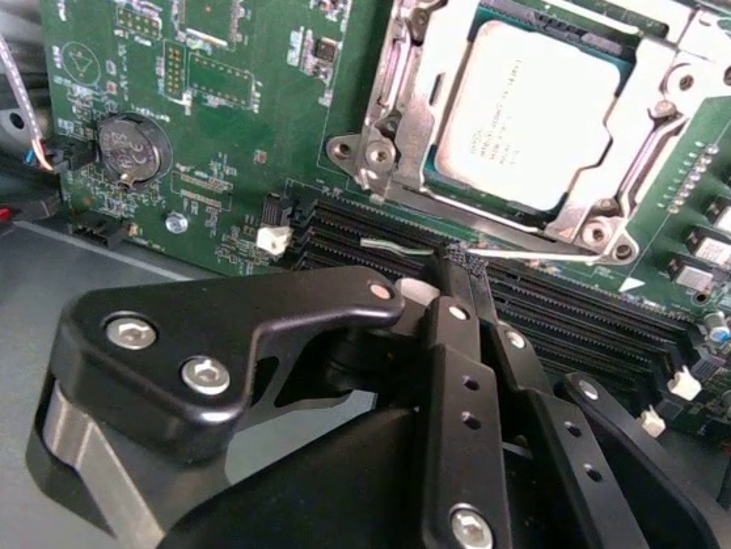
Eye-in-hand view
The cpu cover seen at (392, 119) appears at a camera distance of 14.8 centimetres.
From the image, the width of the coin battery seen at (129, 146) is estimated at 2.3 centimetres.
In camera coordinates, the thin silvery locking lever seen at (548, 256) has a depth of 16.7 centimetres.
